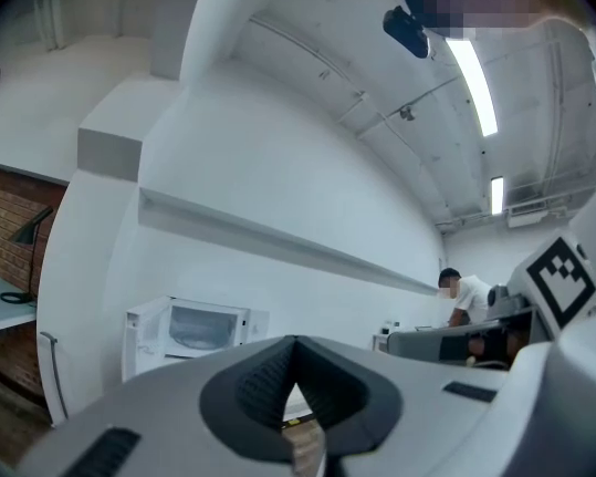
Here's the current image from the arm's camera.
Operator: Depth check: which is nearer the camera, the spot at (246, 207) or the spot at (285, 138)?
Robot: The spot at (246, 207), I think.
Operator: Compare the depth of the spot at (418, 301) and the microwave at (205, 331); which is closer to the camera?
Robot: It looks like the microwave at (205, 331) is nearer.
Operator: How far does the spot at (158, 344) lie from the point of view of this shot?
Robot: Roughly 41.7 centimeters.
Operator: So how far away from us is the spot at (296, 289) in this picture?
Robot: Approximately 117.3 centimeters.
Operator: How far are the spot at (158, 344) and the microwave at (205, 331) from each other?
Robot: About 24.0 centimeters.
